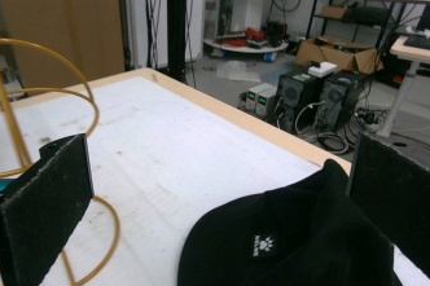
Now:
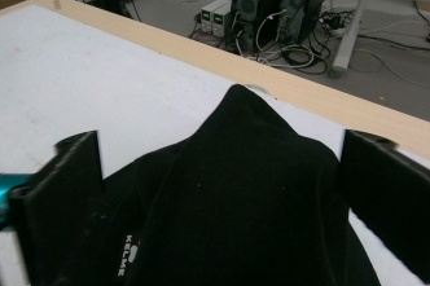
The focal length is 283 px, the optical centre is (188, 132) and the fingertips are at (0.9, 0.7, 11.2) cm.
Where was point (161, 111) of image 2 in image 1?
[247, 169]
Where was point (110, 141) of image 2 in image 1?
[214, 184]
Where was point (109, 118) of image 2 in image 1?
[211, 168]
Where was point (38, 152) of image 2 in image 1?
[163, 182]
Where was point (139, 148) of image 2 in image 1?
[234, 191]
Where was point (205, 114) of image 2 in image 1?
[280, 176]
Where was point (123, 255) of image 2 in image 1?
[254, 246]
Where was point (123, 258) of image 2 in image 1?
[255, 247]
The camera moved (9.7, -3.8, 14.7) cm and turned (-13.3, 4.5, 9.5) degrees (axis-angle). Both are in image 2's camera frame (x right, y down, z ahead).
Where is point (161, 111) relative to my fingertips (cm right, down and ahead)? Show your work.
Match in image 1: (247, 169)
Lens distortion: small
Corrected for the turn = (247, 169) rotated by (13.3, -4.5, -9.5) degrees = (224, 95)
Disparity in x = 224 - 161 = 63 px
Pixels from centre = 224 - 188 = 36 px
Depth = (focal length * move right - pixels from centre * move ahead) / disparity = (283 * 9.7 - 36 * 14.7) / 63 = (2745.1 - 529.2) / 63 = 2215.9 / 63 = 35.2 cm
Right of the camera = (x - centre x) * depth / focal length = (161 - 188) * 35.2 / 283 = -3.4 cm
Down from the camera = (y - centre y) * depth / focal length = (111 - 132) * 35.2 / 283 = -2.6 cm
From the fingertips = (right, down, depth) - fingertips = (-3.4, -2.6, 35.2) - (0.9, 0.7, 11.2) = (-4.3, -3.3, 24.0) cm
Between the fingers? no
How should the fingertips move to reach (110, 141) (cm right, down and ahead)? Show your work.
Match in image 1: (214, 184)
Lens distortion: small
Corrected for the turn = (214, 184) rotated by (13.3, -4.5, -9.5) degrees = (194, 115)
Disparity in x = 194 - 110 = 84 px
Pixels from centre = 194 - 188 = 6 px
Depth = (focal length * move right - pixels from centre * move ahead) / disparity = (283 * 9.7 - 6 * 14.7) / 84 = (2745.1 - 88.2) / 84 = 2656.9 / 84 = 31.6 cm
Right of the camera = (x - centre x) * depth / focal length = (110 - 188) * 31.6 / 283 = -8.7 cm
Down from the camera = (y - centre y) * depth / focal length = (141 - 132) * 31.6 / 283 = 1.0 cm
From the fingertips = (right, down, depth) - fingertips = (-8.7, 1.0, 31.6) - (0.9, 0.7, 11.2) = (-9.6, 0.3, 20.4) cm
Between the fingers? no
